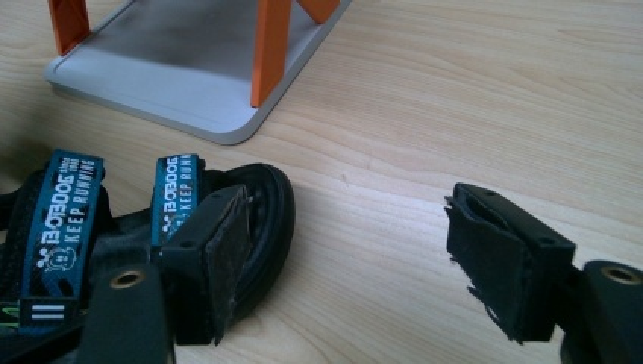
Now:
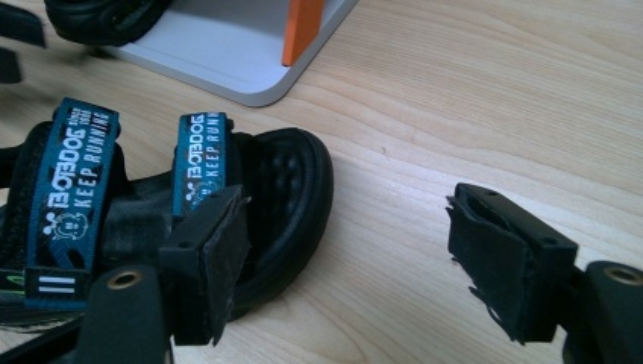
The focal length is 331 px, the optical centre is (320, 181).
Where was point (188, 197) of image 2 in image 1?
[165, 229]
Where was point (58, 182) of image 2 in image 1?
[50, 222]
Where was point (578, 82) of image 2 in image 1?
[507, 109]
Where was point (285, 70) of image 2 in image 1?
[254, 110]
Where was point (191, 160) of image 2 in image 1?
[167, 196]
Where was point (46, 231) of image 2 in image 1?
[39, 264]
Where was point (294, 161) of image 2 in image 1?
[260, 192]
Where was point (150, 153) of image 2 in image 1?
[133, 192]
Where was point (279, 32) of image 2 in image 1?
[246, 77]
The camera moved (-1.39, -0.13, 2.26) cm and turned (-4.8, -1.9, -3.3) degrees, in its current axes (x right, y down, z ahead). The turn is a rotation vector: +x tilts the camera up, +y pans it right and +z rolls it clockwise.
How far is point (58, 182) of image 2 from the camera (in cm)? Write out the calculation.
Match in image 1: (50, 222)
Lens distortion: small
Corrected for the turn = (50, 222) rotated by (4.8, 1.9, 3.3) degrees = (68, 179)
Shift in x = 68 - 58 = 10 px
Pixels from centre = 68 - 320 = -252 px
Depth = (focal length * move right - pixels from centre * move ahead) / shift = (331 * (-1.39) - (-252) * 2.26) / 10 = (-460.09 - (-569.52)) / 10 = 109.43 / 10 = 10.9 cm
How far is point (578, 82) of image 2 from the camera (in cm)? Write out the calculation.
Match in image 1: (507, 109)
Lens distortion: small
Corrected for the turn = (507, 109) rotated by (4.8, 1.9, 3.3) degrees = (531, 89)
Shift in x = 531 - 578 = -47 px
Pixels from centre = 531 - 320 = 211 px
Depth = (focal length * move right - pixels from centre * move ahead) / shift = (331 * (-1.39) - 211 * 2.26) / (-47) = (-460.09 - 476.86) / (-47) = -936.95 / (-47) = 19.9 cm
